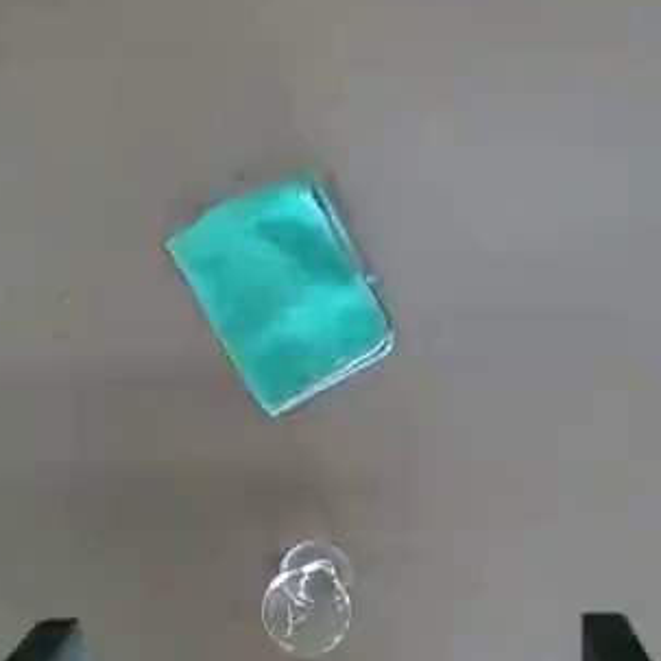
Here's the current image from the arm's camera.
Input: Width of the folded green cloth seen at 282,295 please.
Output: 11.6 cm.
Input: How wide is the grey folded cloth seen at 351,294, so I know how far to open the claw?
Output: I don't see any grey folded cloth in this image.
